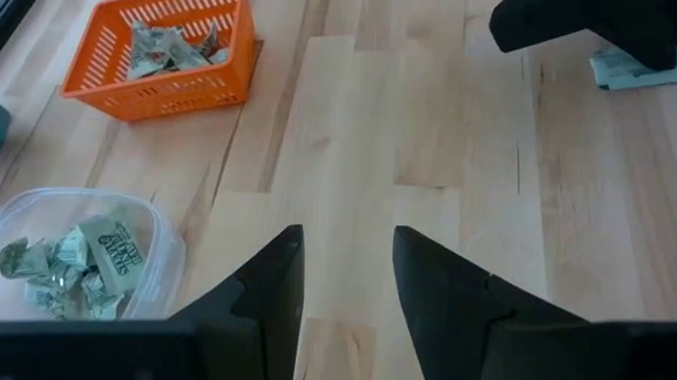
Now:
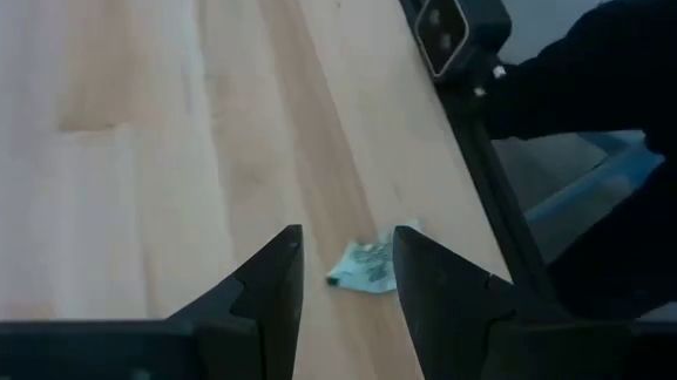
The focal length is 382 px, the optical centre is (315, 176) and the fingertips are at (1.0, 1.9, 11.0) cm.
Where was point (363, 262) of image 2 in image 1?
out of view
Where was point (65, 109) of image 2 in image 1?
[402, 164]
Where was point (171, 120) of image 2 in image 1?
[499, 197]
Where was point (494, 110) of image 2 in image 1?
out of view
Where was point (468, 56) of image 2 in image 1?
out of view
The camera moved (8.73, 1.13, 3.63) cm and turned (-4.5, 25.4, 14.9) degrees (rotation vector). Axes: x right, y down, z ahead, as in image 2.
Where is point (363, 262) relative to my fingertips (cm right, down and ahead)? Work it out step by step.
In image 1: out of view, so can't triangulate
Depth ≈ 19.5 cm
Right of the camera = (x - centre x) · depth / focal length = (363 - 315) · 19.5 / 382 = 2.5 cm
Down from the camera = (y - centre y) · depth / focal length = (262 - 176) · 19.5 / 382 = 4.4 cm
Offset = (right, down, depth) - fingertips = (2.5, 4.4, 19.5) - (1.0, 1.9, 11.0) = (1.5, 2.5, 8.5) cm
Is that point where the fingertips would close? no
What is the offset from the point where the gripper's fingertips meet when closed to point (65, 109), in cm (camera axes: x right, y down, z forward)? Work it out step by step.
In image 1: (402, 164)
Lens distortion: small
Corrected for the turn = (402, 164) rotated by (4.5, -25.4, -14.9) degrees = (222, 134)
Parallax in x = 222 - 65 = 157 px
Pixels from centre = 222 - 315 = -93 px
Depth = (focal length · move right - pixels from centre · move ahead) / parallax = (382 · 8.73 - (-93) · 3.63) / 157 = (3334.86 - (-337.59)) / 157 = 3672.45 / 157 = 23.4 cm
Right of the camera ≈ -15.5 cm
Down from the camera ≈ -4.1 cm
Offset = (right, down, depth) - fingertips = (-15.5, -4.1, 23.4) - (1.0, 1.9, 11.0) = (-16.5, -6.0, 12.4) cm
Is that point where the fingertips would close? no
